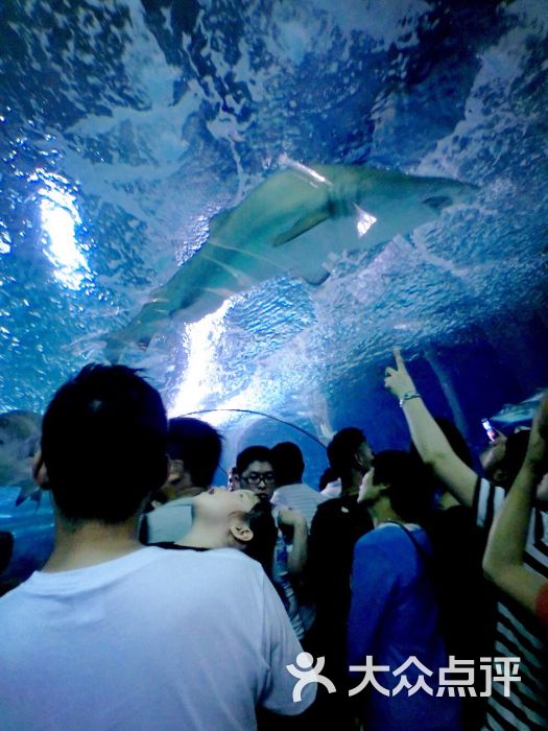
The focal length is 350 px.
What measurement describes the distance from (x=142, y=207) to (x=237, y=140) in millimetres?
1445

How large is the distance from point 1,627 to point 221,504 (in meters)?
0.76

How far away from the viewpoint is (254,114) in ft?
11.8

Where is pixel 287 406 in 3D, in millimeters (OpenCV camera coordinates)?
(717, 2177, 18641)

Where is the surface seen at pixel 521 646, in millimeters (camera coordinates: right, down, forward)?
(1038, 1180, 1480)

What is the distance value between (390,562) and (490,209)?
6.92m

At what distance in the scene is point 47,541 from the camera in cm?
947

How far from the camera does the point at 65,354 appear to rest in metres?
7.22

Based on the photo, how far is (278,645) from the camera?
1.00 meters

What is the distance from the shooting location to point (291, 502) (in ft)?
9.72

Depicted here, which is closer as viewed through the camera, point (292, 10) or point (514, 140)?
point (292, 10)

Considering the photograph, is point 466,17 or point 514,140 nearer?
point 466,17

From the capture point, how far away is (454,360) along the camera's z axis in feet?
57.2

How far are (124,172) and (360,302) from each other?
637 cm

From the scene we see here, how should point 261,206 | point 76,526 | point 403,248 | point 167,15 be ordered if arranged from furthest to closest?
point 403,248, point 261,206, point 167,15, point 76,526

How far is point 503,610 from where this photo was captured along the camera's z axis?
1.60 m

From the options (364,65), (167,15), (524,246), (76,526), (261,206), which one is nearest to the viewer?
(76,526)

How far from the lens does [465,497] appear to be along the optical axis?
66.8 inches

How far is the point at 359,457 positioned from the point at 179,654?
2785 millimetres

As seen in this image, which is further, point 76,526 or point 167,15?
point 167,15

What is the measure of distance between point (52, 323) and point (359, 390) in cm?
1634

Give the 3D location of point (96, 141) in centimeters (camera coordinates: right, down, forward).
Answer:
(-181, -228, 359)

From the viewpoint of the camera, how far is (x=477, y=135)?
4.59 meters
